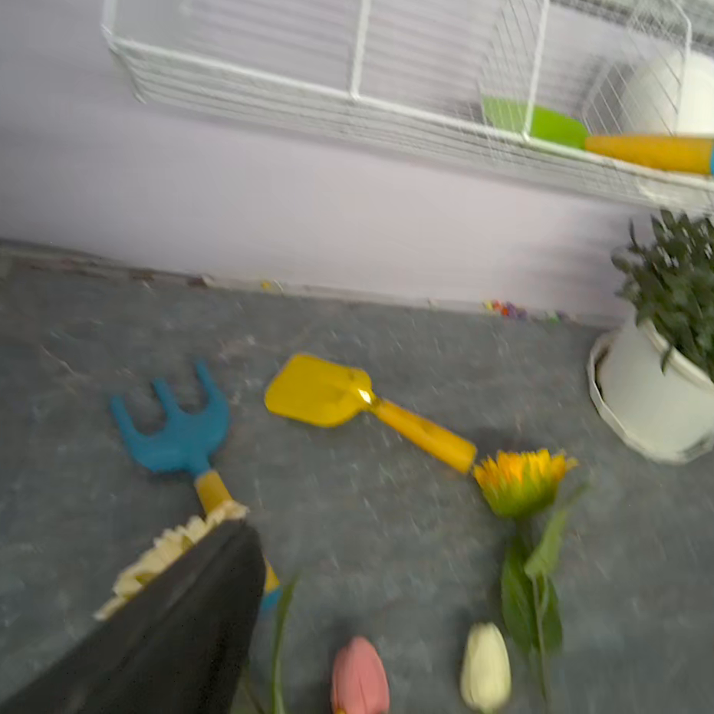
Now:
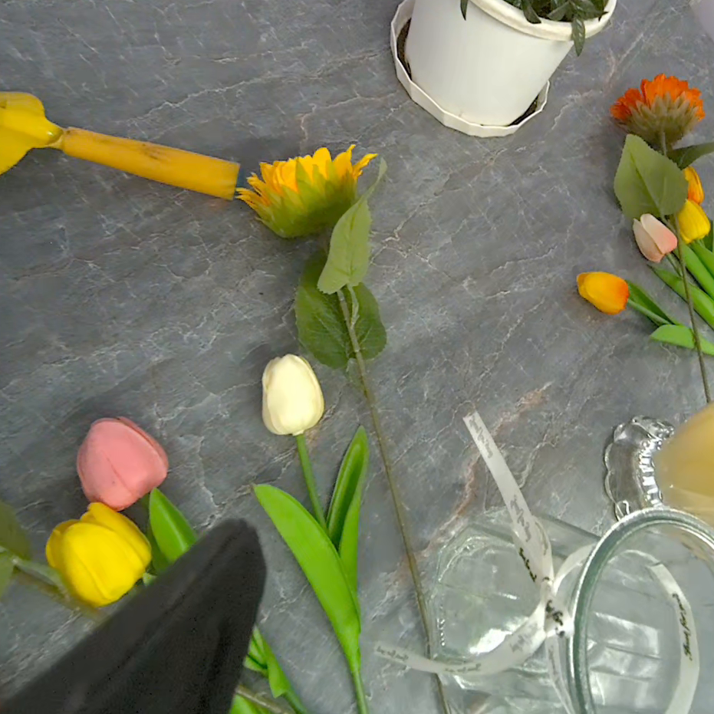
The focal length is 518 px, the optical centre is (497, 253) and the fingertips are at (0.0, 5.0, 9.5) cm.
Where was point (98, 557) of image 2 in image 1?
out of view
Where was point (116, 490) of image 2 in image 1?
[357, 707]
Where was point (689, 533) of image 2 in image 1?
out of view
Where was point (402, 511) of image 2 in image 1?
out of view
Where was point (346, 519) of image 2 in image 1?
out of view
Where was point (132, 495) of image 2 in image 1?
out of view
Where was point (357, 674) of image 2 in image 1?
out of view
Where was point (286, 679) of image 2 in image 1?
out of view
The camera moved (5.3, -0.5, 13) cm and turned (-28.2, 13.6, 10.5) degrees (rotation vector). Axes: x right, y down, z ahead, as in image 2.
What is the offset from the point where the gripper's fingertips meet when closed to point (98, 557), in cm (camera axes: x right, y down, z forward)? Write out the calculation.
In image 1: out of view, so can't triangulate
Estimated depth ≈ 24.9 cm
Right of the camera ≈ -19.3 cm
Down from the camera ≈ 13.7 cm
Offset = (right, down, depth) - fingertips = (-19.3, 13.7, 24.9) - (0.0, 5.0, 9.5) = (-19.3, 8.7, 15.4) cm
Between the fingers? no
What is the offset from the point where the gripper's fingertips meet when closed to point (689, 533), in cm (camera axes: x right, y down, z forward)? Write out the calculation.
In image 1: out of view, so can't triangulate
Estimated depth ≈ 21.4 cm
Right of the camera ≈ 8.0 cm
Down from the camera ≈ 10.8 cm
Offset = (right, down, depth) - fingertips = (8.0, 10.8, 21.4) - (0.0, 5.0, 9.5) = (8.0, 5.8, 11.9) cm
Between the fingers? no
